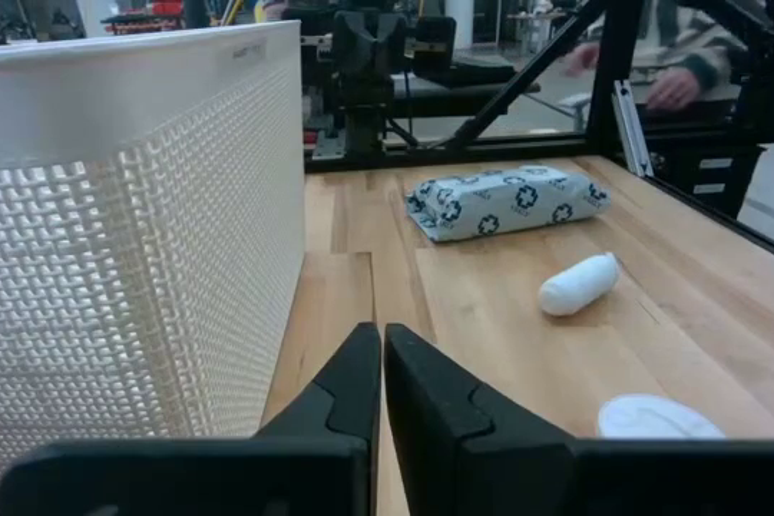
[request] Do I correct left or right to get aligned with the cylinder?
[reply] right
[request] How much more must the gripper move forward for its fingers to be level with the packet? A rough figure will do.
[reply] ~39 cm
[request] Which way should the end effector shift to line up with the packet, left or right?
[reply] right
[request] how much further forward from fingertips to the cylinder
A rough figure will do.
[reply] ~24 cm
